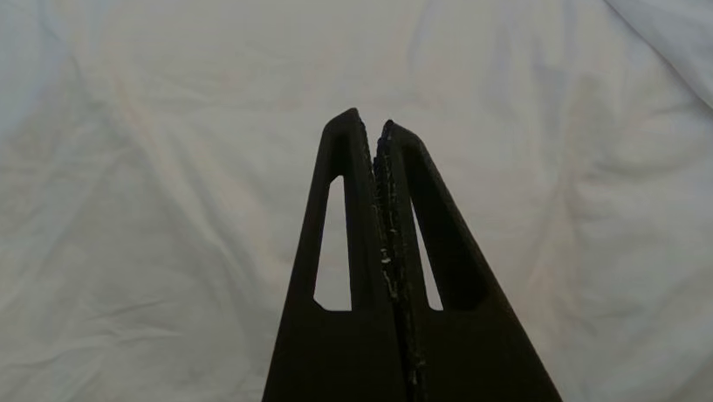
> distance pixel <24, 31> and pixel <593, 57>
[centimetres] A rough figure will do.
35 centimetres
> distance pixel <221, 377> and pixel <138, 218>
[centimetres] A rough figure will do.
11 centimetres
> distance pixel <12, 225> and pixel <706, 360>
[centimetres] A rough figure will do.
42 centimetres
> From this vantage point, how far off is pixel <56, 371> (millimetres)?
319 millimetres
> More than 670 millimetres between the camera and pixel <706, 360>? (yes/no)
No
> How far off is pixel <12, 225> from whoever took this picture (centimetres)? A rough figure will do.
35 centimetres
